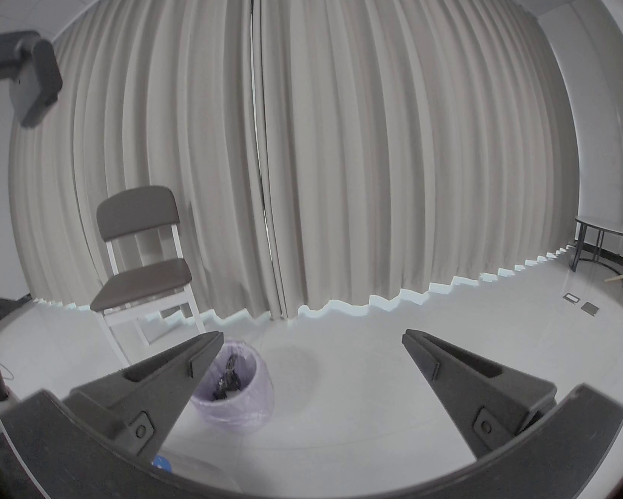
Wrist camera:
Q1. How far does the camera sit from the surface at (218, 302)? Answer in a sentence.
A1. The surface at (218, 302) has a depth from the camera of 1024 millimeters.

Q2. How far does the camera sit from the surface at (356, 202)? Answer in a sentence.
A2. The surface at (356, 202) has a depth from the camera of 901 millimeters.

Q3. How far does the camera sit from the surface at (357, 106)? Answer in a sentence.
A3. The surface at (357, 106) has a depth from the camera of 754 millimeters.

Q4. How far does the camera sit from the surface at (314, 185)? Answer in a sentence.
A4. The surface at (314, 185) has a depth from the camera of 902 millimeters.

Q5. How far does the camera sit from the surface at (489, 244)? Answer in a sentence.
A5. The surface at (489, 244) has a depth from the camera of 1036 millimeters.

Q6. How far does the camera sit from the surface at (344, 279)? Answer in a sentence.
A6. The surface at (344, 279) has a depth from the camera of 1077 millimeters.

